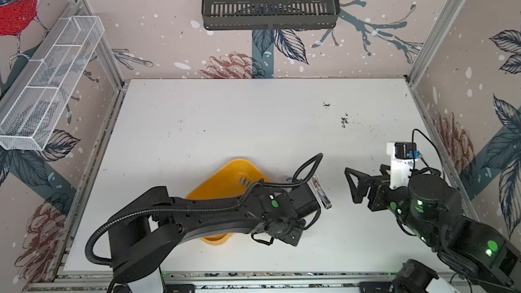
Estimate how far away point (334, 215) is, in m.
0.890
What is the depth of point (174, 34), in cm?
112.5
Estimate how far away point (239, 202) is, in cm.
54.8
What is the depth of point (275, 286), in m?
0.784
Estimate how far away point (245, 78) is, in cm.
127.9
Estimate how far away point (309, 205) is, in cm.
64.2
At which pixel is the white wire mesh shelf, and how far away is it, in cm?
(29, 118), 72.2 cm
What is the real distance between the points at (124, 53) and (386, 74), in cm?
104.8
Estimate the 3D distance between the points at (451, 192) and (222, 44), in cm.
87.6
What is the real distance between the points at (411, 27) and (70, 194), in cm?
126.7
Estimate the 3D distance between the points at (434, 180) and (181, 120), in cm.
82.7
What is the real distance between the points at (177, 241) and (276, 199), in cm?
23.9
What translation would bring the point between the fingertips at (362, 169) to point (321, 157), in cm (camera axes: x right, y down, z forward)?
-9.5, -2.9, -1.0
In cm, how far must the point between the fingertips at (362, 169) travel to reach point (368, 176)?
10.4
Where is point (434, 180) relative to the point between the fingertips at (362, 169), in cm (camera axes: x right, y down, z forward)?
4.6, -2.2, -19.8
